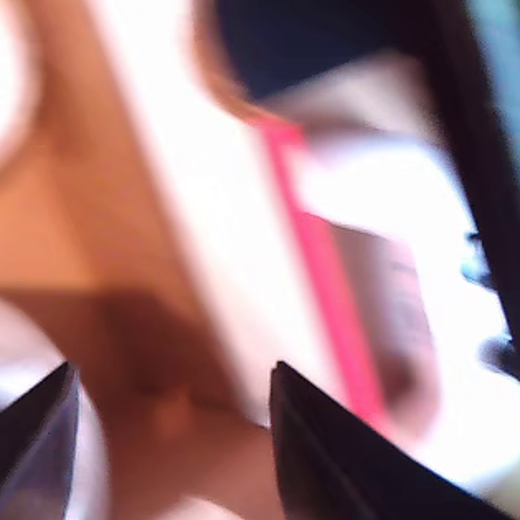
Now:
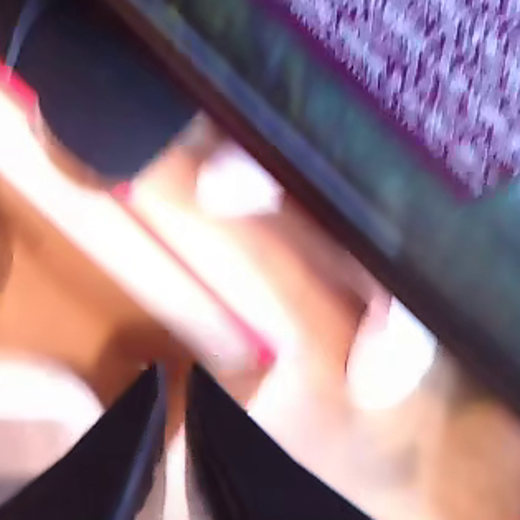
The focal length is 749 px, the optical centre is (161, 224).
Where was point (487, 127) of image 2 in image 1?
out of view
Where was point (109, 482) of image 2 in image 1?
on the gripper
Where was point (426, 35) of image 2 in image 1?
out of view
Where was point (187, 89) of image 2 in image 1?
[403, 33]
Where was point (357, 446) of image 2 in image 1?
out of view
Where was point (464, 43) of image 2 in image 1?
out of view
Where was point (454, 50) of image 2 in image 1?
out of view
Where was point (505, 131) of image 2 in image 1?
out of view
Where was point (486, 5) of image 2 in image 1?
out of view
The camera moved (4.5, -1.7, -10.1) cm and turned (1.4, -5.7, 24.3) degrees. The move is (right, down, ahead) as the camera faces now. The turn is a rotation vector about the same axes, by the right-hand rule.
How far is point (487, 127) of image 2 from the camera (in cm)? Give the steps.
Same point in image 1: out of view, so can't triangulate
Depth by eye ≈ 22.5 cm
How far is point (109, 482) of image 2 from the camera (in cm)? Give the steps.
Same point in image 1: it moves with the camera, so can't triangulate
Depth by eye ≈ 8.9 cm
